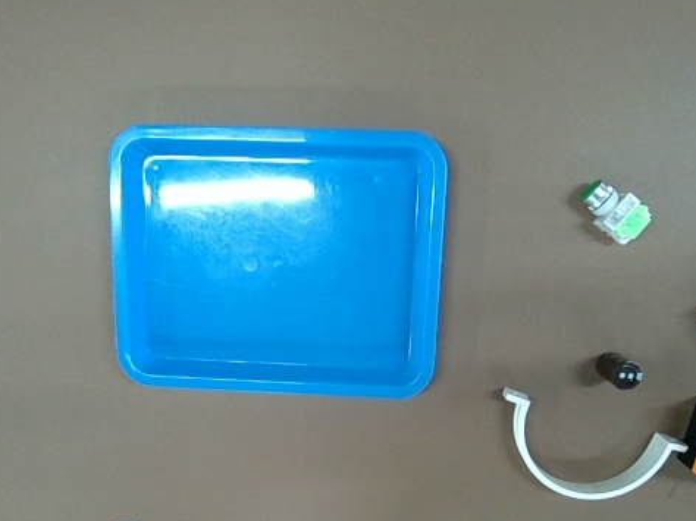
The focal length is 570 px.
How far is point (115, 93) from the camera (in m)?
0.570
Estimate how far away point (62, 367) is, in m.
0.632
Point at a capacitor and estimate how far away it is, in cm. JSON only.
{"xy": [614, 367], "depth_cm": 56.3}
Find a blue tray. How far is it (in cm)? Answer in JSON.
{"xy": [278, 253], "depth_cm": 59.3}
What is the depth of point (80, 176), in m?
0.589
